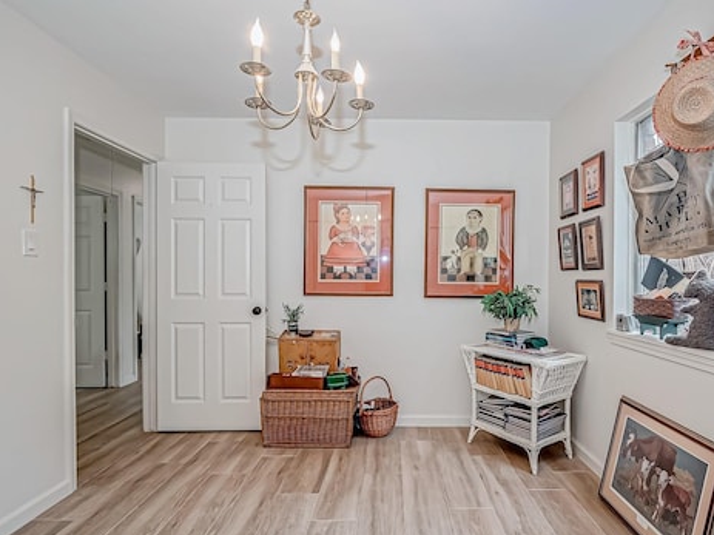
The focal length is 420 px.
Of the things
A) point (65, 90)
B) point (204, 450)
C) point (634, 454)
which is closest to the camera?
point (634, 454)

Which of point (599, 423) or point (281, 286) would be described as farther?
point (281, 286)

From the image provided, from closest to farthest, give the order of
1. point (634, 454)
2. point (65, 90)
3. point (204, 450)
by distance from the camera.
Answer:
point (634, 454)
point (65, 90)
point (204, 450)

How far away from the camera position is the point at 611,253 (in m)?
2.32

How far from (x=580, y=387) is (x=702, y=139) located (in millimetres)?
1812

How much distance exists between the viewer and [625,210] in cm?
228

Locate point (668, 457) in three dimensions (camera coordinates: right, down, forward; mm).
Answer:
(1335, 809, 1712)

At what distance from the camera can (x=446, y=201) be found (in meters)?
3.30

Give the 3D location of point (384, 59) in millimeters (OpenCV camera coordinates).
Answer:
(167, -1188, 2350)

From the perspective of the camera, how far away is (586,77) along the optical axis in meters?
2.48

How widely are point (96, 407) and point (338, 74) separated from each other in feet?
13.0

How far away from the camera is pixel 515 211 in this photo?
3.28 metres

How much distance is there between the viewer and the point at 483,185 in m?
3.31

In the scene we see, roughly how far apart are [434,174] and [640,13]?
172 centimetres

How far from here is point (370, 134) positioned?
11.0 ft

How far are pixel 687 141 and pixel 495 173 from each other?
187 cm

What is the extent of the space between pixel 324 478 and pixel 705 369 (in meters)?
2.02

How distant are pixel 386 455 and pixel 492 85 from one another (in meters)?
2.53

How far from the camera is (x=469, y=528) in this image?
200 centimetres

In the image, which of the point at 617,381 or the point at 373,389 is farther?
the point at 373,389

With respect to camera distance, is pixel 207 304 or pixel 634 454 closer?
pixel 634 454

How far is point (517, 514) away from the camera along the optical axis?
209 cm

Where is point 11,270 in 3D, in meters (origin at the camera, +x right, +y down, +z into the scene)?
(-1.59, 0.01, 2.12)
